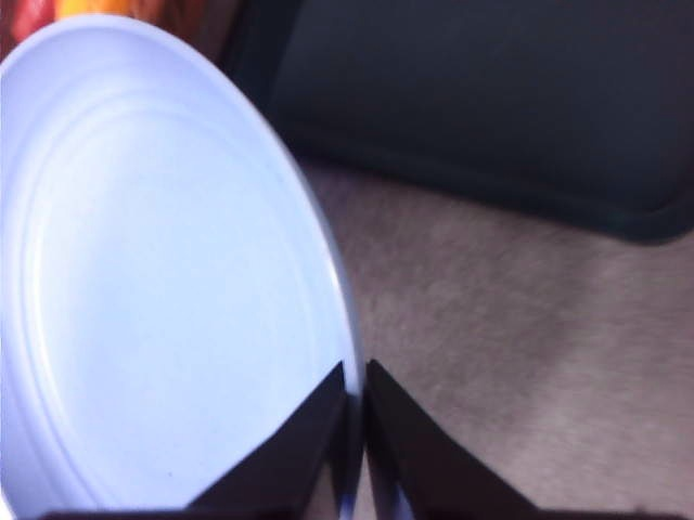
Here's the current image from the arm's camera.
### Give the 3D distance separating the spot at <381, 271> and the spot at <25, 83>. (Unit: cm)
Around 15.9 centimeters

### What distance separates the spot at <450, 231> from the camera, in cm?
Around 23.3 centimeters

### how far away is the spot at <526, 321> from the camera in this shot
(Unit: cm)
Around 21.5 centimeters

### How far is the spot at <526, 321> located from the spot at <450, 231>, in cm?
Around 5.4 centimeters

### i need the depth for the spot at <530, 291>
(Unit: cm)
Around 21.6 centimeters

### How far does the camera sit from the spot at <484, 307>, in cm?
Around 22.2 centimeters

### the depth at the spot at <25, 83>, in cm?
Around 15.4 centimeters

